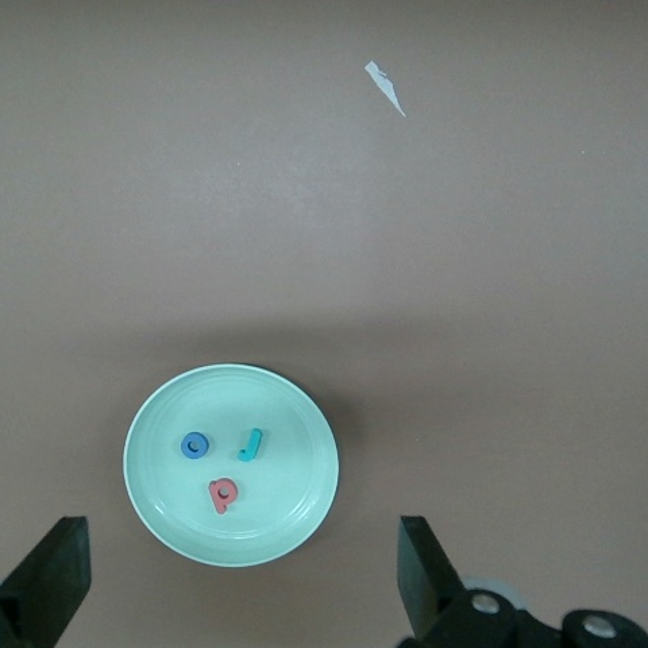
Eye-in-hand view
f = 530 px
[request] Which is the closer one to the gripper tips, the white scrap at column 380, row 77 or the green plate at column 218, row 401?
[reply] The green plate, it's closer.
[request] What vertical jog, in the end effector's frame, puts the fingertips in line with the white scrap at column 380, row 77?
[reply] In gripper coordinates, the vertical correction needed to align with the white scrap at column 380, row 77 is 10.0 inches up.
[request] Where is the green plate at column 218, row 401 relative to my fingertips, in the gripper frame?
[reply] Go 1.8 inches left, 1.3 inches down and 12.8 inches forward.
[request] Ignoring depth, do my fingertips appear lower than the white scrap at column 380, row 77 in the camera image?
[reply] Yes.
